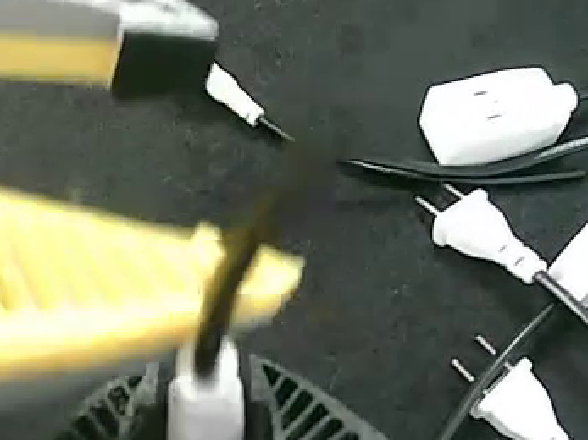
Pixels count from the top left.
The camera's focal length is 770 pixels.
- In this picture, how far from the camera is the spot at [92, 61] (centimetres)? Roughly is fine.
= 12
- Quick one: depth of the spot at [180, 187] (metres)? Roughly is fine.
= 0.29
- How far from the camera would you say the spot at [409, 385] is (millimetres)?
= 259
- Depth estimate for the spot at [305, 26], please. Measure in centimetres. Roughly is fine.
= 34
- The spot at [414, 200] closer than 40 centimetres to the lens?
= yep
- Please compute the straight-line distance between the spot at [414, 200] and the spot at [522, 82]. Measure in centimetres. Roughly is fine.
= 6
